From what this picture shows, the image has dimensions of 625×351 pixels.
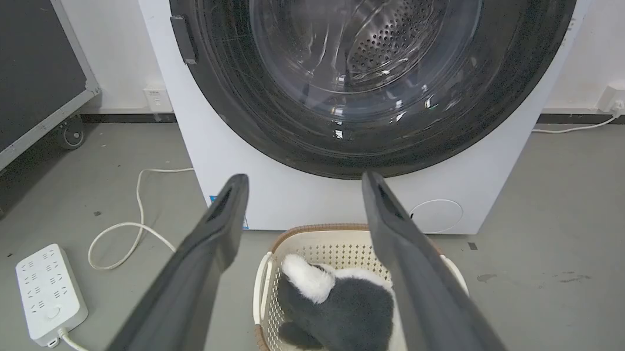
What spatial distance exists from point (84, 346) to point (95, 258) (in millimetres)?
212

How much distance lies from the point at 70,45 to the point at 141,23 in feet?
0.89

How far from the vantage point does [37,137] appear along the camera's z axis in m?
0.82

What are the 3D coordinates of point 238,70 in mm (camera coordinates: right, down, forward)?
(-110, -153, 409)

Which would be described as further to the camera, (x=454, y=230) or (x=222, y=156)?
(x=454, y=230)

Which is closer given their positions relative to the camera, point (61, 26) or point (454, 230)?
point (454, 230)

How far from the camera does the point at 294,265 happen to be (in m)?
0.47

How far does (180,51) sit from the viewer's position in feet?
1.23

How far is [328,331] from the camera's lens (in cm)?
44.7

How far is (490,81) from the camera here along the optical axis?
379 mm

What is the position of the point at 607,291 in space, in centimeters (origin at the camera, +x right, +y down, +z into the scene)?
(60.8, 24.1, 56.4)

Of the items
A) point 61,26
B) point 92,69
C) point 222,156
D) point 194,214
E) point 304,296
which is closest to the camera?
point 304,296

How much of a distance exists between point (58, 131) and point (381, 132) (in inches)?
44.69

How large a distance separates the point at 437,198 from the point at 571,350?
348mm

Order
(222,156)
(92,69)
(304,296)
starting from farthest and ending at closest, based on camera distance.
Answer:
1. (92,69)
2. (222,156)
3. (304,296)

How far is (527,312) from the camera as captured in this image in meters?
0.55

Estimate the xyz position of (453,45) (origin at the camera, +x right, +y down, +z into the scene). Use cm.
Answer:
(20.5, -18.9, 40.5)

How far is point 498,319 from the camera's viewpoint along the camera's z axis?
0.54 metres

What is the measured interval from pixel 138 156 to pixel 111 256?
16.41 inches

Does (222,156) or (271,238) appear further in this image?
(271,238)

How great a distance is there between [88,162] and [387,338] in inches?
42.71

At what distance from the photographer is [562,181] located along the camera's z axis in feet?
2.66

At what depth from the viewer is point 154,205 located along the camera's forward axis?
2.610 ft
